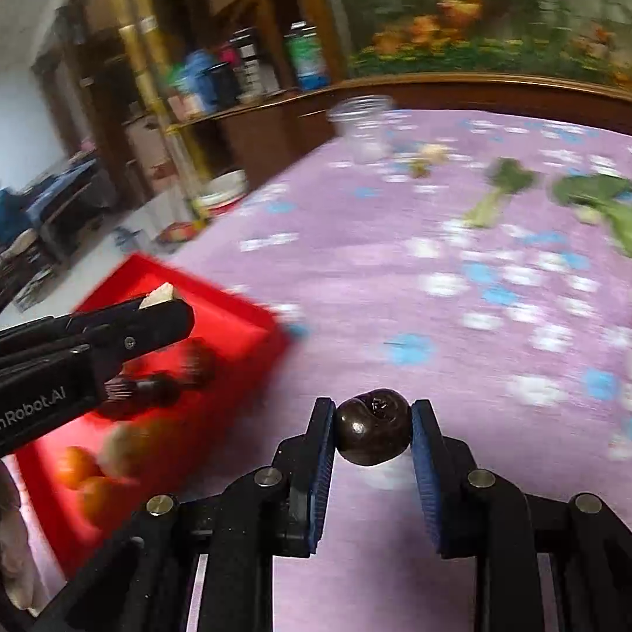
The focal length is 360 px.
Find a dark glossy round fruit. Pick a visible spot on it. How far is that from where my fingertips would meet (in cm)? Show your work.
Where the fingertips would meet: at (371, 414), depth ≈ 12.9 cm
Dark glossy round fruit: at (372, 427), depth ≈ 11.1 cm
Ahead = object depth − fingertip depth = 11.1 − 12.9 = -1.8 cm
Right of the fingertips ≈ 0.0 cm
Down from the fingertips ≈ -0.1 cm
Total distance = √(ahead² + right² + down²) = √((-1.8)² + 0.0² + (-0.1)²) = 1.8 cm
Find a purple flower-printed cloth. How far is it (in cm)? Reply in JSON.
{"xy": [491, 355], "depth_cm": 21.6}
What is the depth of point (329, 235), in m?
0.349
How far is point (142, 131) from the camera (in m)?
3.332
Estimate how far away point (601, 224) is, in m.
0.285
